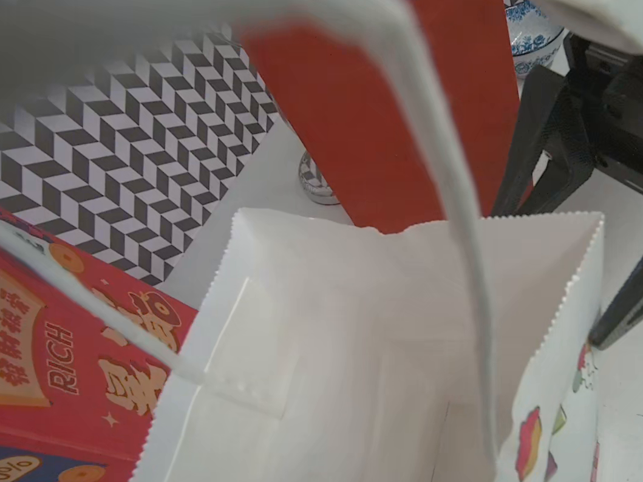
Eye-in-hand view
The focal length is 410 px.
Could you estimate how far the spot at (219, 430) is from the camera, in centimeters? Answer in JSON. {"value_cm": 16.6}
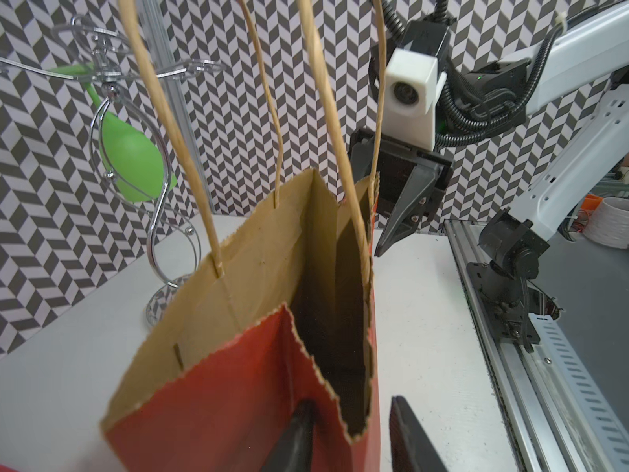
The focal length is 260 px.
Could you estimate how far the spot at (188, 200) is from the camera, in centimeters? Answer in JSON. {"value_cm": 77.2}
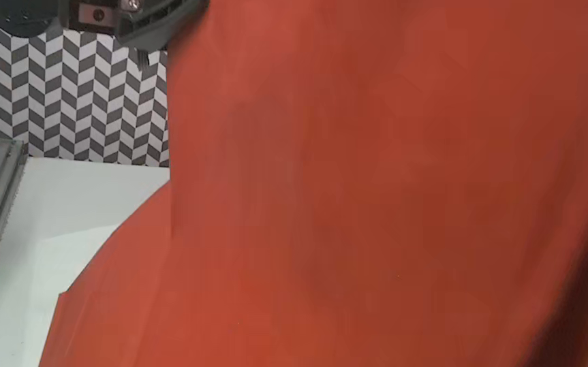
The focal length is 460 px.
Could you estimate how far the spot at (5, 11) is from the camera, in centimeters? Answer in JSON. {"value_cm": 26.8}
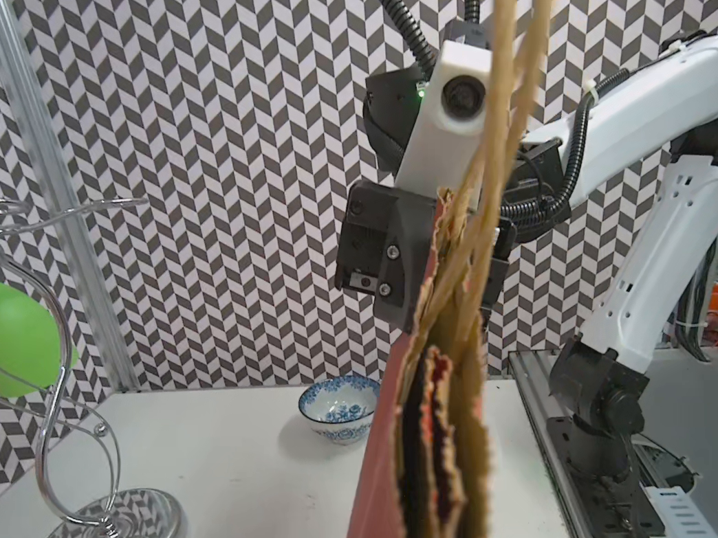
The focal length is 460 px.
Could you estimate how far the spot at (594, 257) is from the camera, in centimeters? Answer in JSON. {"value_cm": 73.8}
